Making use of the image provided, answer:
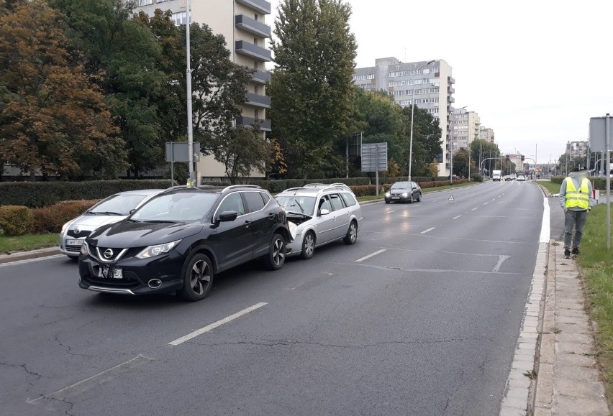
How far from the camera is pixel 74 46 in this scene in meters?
27.8

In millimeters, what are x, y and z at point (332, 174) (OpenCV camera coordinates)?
(2787, -3690, 53344)

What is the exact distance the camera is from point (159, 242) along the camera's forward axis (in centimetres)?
666

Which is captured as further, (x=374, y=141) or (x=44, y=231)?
(x=374, y=141)

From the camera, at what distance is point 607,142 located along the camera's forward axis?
10.3 metres

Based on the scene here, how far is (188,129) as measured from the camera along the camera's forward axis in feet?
77.1

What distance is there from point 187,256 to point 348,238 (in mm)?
6831

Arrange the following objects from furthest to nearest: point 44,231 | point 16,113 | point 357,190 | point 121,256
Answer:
1. point 357,190
2. point 16,113
3. point 44,231
4. point 121,256

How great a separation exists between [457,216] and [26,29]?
2100cm

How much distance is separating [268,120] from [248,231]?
4937 cm

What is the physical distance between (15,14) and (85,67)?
23.3 ft

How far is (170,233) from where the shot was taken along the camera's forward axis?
6.88 metres

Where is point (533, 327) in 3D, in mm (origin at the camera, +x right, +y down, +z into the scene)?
(2728, 1444, 5875)

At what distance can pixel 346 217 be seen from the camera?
12.8 m

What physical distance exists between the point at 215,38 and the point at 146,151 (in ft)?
31.9

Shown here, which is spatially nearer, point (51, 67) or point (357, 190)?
point (51, 67)

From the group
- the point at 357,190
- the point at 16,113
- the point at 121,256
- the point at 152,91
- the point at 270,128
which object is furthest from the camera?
the point at 270,128

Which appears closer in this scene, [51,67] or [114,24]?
[51,67]

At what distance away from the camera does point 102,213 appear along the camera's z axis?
11.0 metres

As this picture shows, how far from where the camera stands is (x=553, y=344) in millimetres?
5078

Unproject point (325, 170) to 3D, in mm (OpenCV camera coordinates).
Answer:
(2044, -4011, 52406)

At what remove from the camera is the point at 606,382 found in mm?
4070

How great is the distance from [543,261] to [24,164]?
2235 cm
